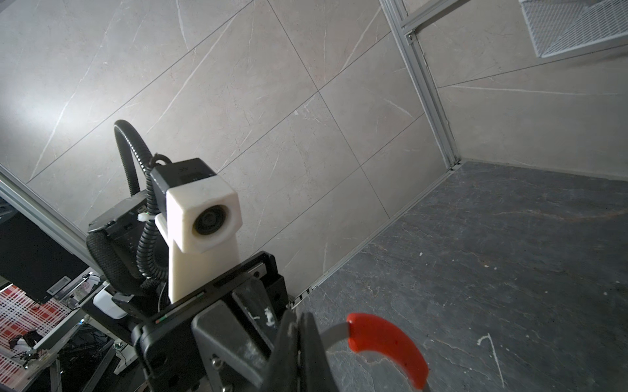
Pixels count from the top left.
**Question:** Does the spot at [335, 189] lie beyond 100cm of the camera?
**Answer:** No.

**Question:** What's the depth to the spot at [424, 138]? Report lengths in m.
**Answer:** Around 0.738m.

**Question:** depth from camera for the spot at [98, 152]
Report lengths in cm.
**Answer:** Around 55.1cm.

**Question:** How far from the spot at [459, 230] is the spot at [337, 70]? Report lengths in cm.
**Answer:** Around 51.0cm.

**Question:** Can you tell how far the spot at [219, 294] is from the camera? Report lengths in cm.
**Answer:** Around 14.4cm.

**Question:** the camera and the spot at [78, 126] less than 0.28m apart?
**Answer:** No.

